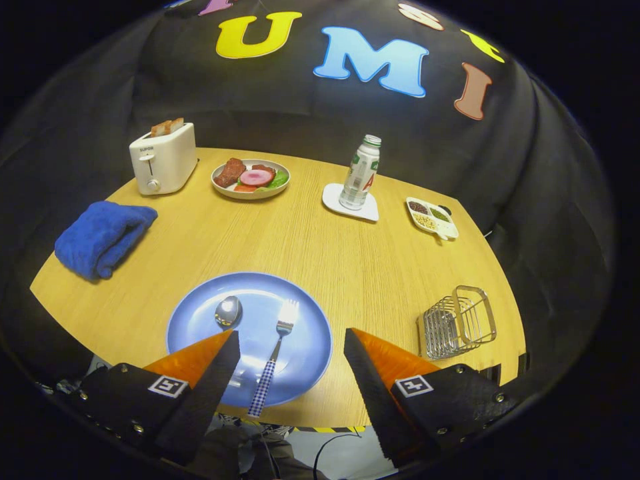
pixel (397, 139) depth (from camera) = 57.6 centimeters
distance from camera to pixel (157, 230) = 32.1 centimeters
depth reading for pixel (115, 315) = 18.7 centimeters
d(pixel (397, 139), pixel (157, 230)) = 68.5 centimeters
